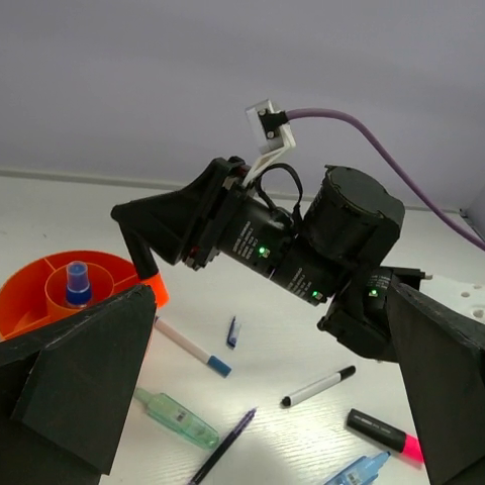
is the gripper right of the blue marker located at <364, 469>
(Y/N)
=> N
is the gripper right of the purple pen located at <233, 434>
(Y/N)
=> Y
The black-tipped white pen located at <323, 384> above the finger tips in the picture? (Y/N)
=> N
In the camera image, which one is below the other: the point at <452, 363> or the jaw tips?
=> the point at <452, 363>
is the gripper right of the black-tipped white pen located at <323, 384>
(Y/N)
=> N
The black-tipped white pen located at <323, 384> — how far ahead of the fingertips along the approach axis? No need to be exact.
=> 11 centimeters
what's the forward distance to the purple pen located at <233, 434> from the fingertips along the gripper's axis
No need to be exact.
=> 3 centimeters
